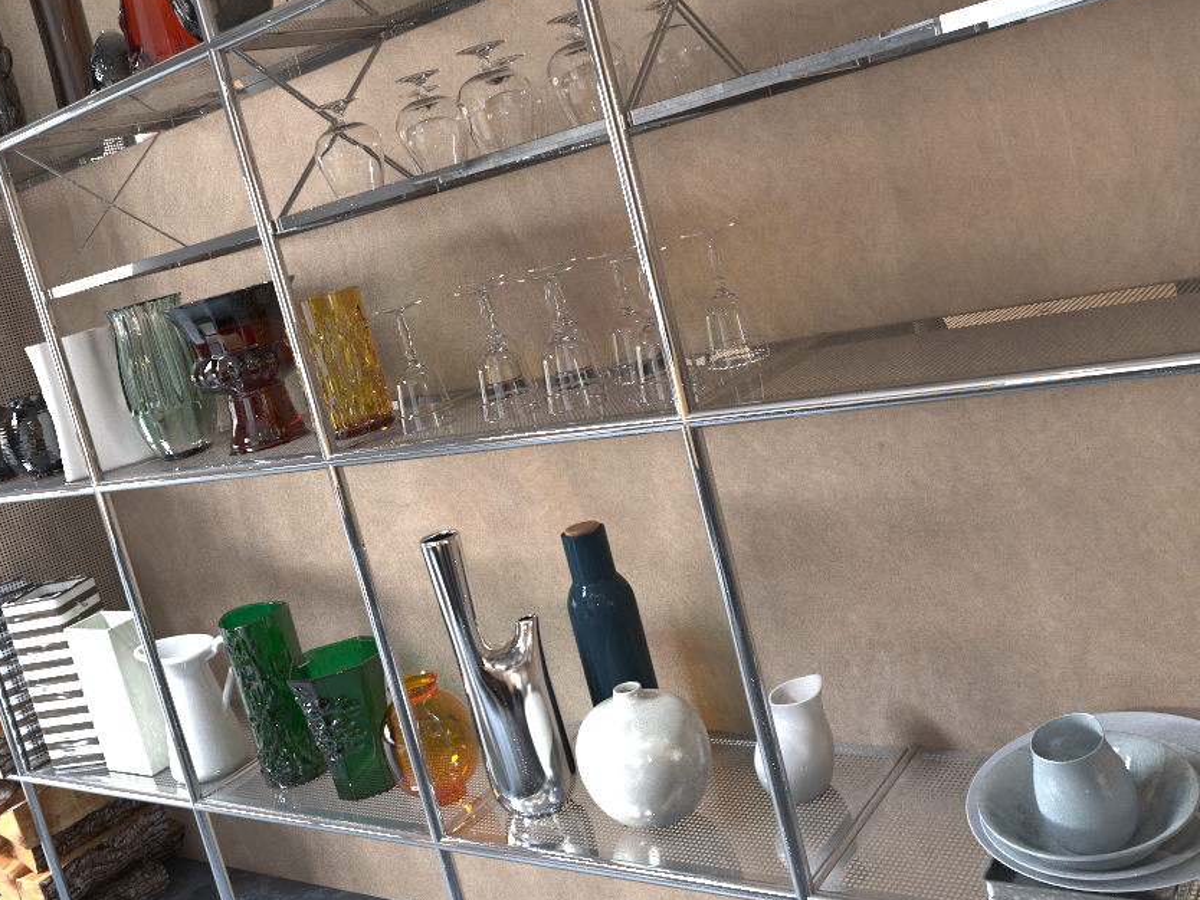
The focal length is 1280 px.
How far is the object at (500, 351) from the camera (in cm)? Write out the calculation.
Edge pixels: (479, 281), (508, 396)
Real size ≈ 17.1 cm
Apparent size = √((508 − 479)² + (396 − 281)²) = 119 px
Depth = focal length × real size ÷ apparent size = 1280 × 17.1 ÷ 119 = 183.9 cm
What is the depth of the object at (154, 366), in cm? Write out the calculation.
Edge pixels: (137, 304), (190, 455)
Real size ≈ 26.5 cm
Apparent size = √((190 − 137)² + (455 − 304)²) = 160 px
Depth = focal length × real size ÷ apparent size = 1280 × 26.5 ÷ 160 = 212.0 cm
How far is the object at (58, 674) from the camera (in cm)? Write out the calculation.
Edge pixels: (45, 584), (100, 766)
Real size ≈ 37.9 cm
Apparent size = √((100 − 45)² + (766 − 584)²) = 190 px
Depth = focal length × real size ÷ apparent size = 1280 × 37.9 ÷ 190 = 255.3 cm
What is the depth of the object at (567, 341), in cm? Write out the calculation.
Edge pixels: (549, 266), (577, 388)
Real size ≈ 17.3 cm
Apparent size = √((577 − 549)² + (388 − 266)²) = 125 px
Depth = focal length × real size ÷ apparent size = 1280 × 17.3 ÷ 125 = 177.2 cm
